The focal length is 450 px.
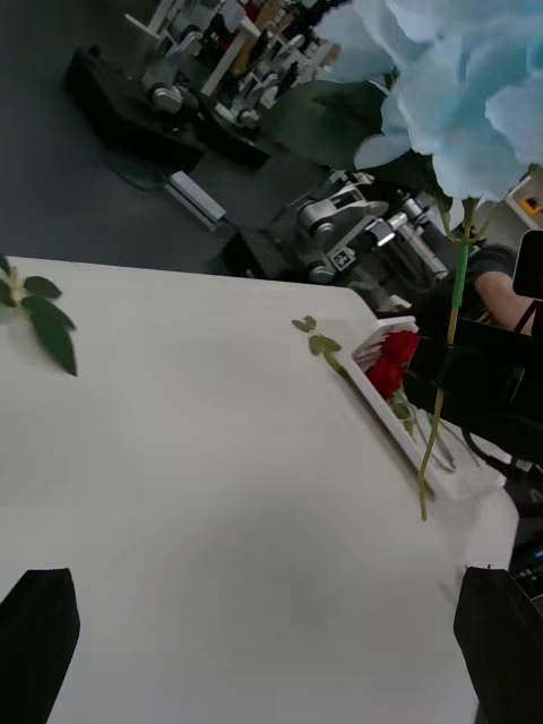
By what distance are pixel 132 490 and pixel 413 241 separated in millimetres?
2960

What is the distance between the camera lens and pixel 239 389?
62.6cm

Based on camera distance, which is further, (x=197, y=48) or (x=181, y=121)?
(x=181, y=121)

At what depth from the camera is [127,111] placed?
2438 millimetres

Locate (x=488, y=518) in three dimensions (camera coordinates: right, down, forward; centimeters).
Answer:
(46.5, 33.3, 93.5)

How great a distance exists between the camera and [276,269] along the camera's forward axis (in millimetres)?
2517

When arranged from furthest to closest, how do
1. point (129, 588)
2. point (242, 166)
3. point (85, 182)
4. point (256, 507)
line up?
point (242, 166)
point (85, 182)
point (256, 507)
point (129, 588)

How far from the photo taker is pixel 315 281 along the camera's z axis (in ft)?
8.348

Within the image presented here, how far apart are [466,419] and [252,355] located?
46.5 centimetres

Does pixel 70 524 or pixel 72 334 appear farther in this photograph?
pixel 72 334

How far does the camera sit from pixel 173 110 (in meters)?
2.703

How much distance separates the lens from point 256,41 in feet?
12.519

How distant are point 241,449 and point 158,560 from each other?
7.29 inches

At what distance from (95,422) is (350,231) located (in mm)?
2111

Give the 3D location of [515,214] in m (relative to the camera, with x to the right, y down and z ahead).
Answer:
(2.933, -1.767, 5.242)

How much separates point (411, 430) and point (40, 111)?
2.434 meters

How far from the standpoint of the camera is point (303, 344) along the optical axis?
2.784 feet

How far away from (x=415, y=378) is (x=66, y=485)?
299mm

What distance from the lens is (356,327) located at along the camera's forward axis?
109.9 cm

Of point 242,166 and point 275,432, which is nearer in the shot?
point 275,432

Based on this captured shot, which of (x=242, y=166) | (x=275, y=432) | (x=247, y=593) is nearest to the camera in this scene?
(x=247, y=593)

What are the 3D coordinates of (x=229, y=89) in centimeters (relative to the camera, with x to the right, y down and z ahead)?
(-40.4, -275.6, 444.3)

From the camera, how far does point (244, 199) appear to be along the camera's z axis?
3405 millimetres
